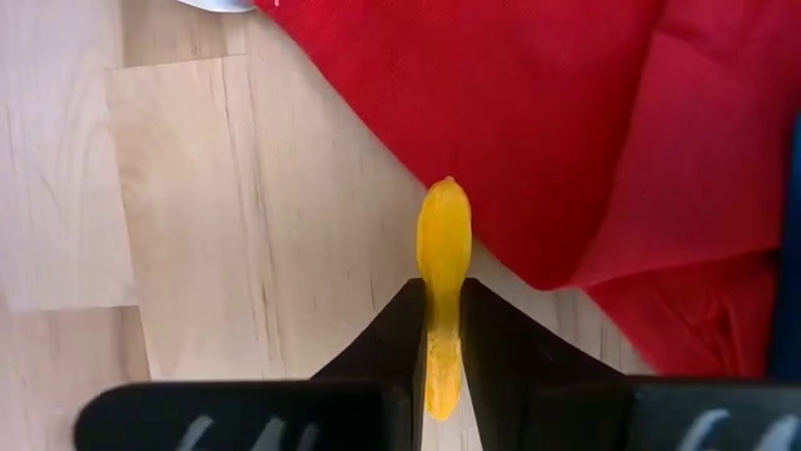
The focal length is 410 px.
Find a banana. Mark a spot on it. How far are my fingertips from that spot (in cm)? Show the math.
Where the fingertips would meet: pixel (448, 295), depth ~ 10.9 cm
Banana: pixel (441, 262), depth ~ 10.2 cm
Forward = object depth - fingertip depth = 10.2 - 10.9 = -0.7 cm
Right of the fingertips ~ -0.2 cm
Down from the fingertips ~ -1.0 cm
Distance = sqrt(forward**2 + right**2 + down**2) = sqrt((-0.7)**2 + (-0.2)**2 + (-1.0)**2) = 1.2 cm
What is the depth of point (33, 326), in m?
0.12
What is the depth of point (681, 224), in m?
0.10
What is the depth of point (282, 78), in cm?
10.9
